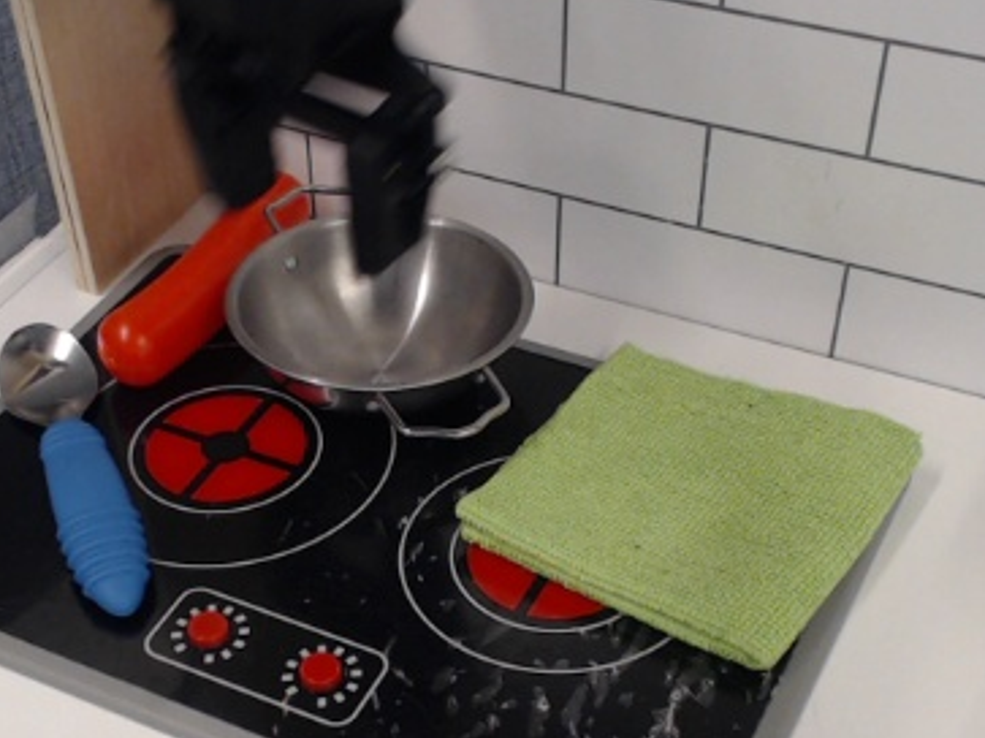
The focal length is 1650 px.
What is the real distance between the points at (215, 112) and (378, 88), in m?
0.071
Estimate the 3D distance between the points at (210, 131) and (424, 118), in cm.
8.2
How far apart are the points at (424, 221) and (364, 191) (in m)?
0.035
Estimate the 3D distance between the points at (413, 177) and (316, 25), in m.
0.048
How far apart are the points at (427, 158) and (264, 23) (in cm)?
5.7
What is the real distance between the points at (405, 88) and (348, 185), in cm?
3.5
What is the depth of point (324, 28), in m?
0.449
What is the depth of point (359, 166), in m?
0.459
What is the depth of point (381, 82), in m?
0.448
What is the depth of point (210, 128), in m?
0.497
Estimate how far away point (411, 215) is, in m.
0.496
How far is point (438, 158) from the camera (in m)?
0.460
